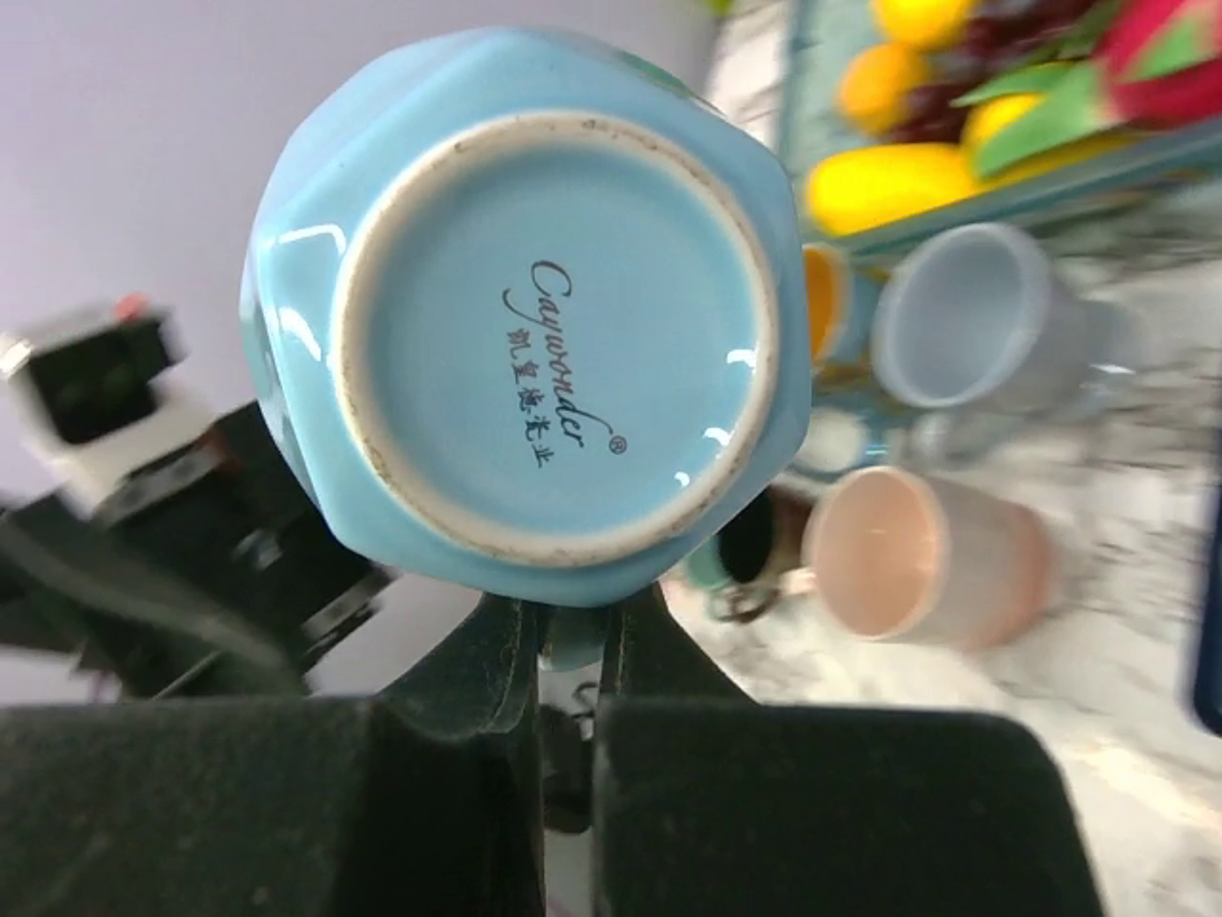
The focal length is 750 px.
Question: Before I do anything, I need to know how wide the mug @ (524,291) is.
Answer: 0.070 m.

